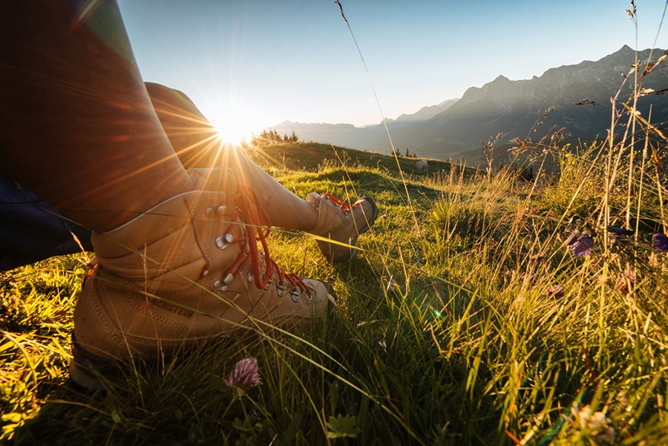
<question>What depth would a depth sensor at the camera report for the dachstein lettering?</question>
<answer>About 35.1 centimetres.</answer>
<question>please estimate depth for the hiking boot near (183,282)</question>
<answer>About 33.3 centimetres.</answer>
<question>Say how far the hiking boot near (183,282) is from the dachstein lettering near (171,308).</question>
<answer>About 3.9 centimetres.</answer>
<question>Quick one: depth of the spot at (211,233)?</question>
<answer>About 35.0 centimetres.</answer>
